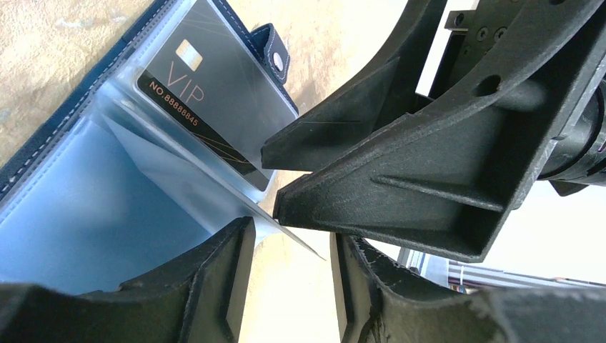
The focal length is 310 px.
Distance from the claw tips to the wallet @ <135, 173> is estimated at 0.07 meters.
